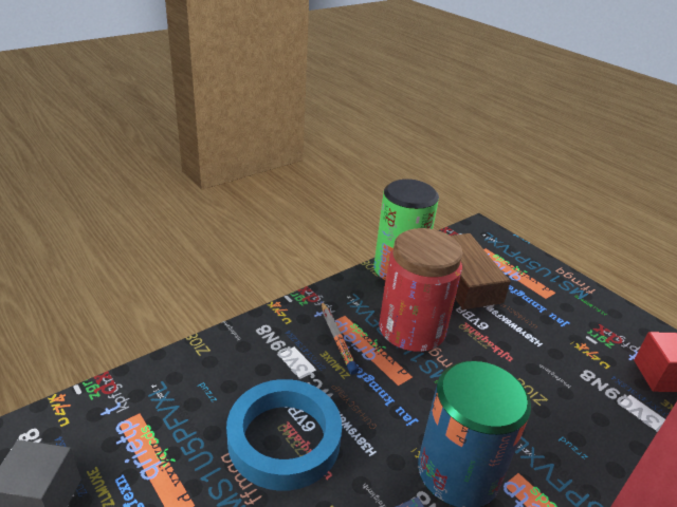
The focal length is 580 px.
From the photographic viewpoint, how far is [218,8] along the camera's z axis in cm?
232.5

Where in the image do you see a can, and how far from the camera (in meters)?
(472,433), 0.444 meters

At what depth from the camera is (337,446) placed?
521 millimetres

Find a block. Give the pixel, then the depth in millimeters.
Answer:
[479,277], 709 millimeters

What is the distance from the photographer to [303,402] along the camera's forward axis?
567mm

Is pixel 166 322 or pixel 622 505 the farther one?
pixel 166 322

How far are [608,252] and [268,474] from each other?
2379mm

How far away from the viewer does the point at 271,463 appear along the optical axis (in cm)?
49.7

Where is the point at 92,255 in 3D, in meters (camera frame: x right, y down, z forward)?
(-0.971, 0.006, 2.263)

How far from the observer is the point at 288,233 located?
2477mm

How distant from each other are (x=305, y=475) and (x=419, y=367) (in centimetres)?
19.1

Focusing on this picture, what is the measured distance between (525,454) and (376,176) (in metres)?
2.46

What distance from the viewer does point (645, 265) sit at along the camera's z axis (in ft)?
8.10

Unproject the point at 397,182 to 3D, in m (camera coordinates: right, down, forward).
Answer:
(0.071, -0.087, 0.713)

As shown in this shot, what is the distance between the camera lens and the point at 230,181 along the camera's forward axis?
2.80m

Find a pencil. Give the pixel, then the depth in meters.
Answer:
[340, 340], 0.644 meters

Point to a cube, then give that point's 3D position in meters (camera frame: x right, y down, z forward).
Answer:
(34, 476), at (-0.237, 0.174, 0.446)

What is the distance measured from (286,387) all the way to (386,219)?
24.4 cm

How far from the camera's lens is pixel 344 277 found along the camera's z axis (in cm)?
75.1
